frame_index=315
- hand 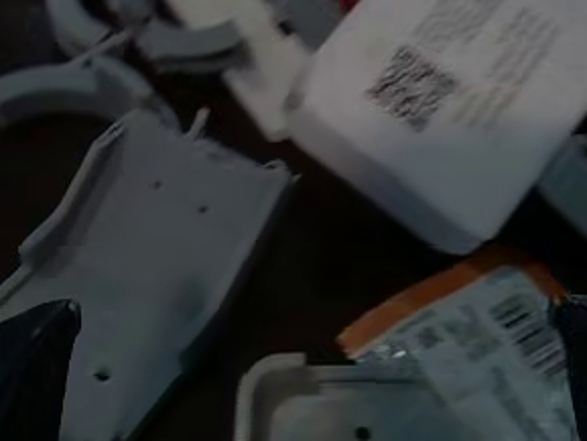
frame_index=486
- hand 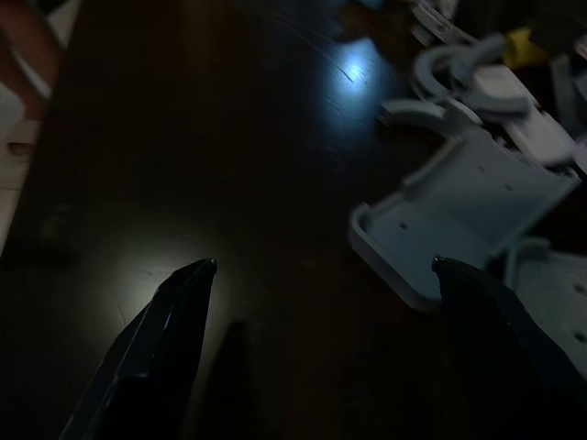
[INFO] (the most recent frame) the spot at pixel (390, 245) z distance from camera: 13.9cm
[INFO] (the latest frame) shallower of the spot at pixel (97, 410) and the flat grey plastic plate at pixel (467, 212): the spot at pixel (97, 410)
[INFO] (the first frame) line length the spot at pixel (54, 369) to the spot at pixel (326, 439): 7.3cm
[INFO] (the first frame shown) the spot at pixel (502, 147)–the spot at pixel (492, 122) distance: 0.6cm
